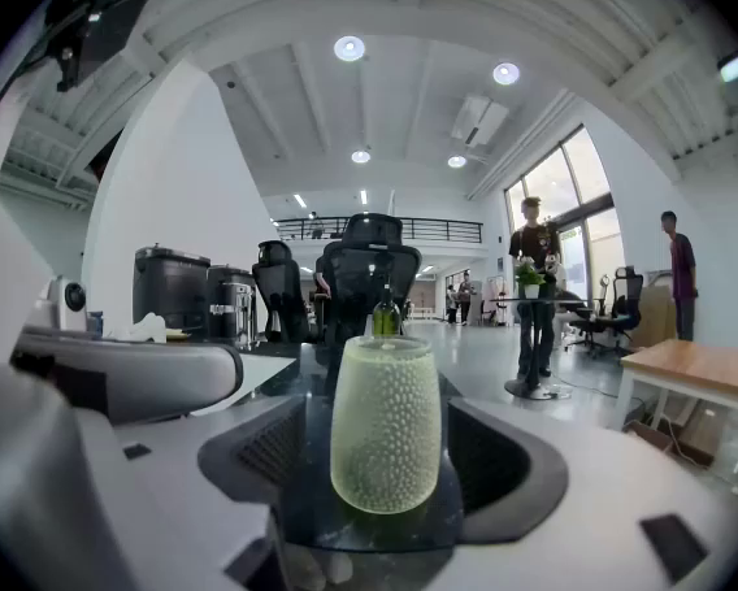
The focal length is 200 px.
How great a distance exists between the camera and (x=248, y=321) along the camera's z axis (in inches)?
19.88

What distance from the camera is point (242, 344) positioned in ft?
1.612

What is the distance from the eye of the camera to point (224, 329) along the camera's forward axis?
1.493 meters

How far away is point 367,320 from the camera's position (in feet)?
3.364
